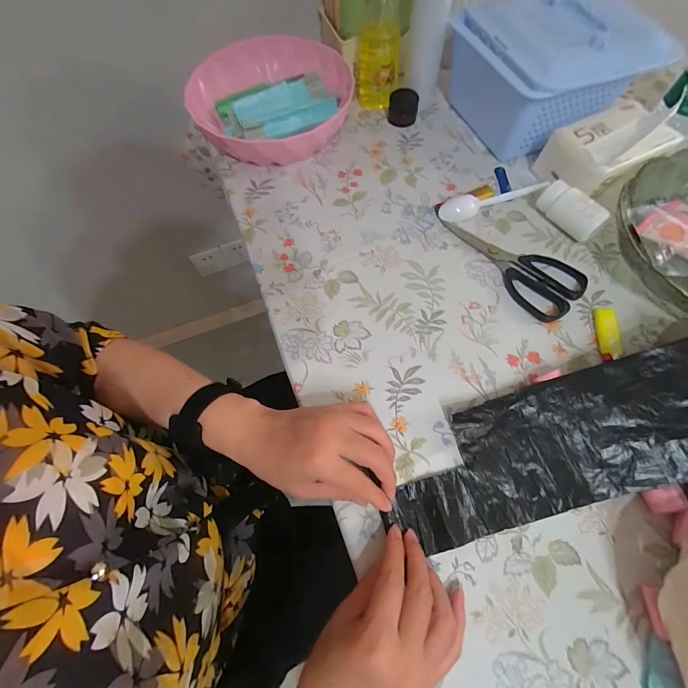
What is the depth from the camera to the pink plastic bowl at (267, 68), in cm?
50.0
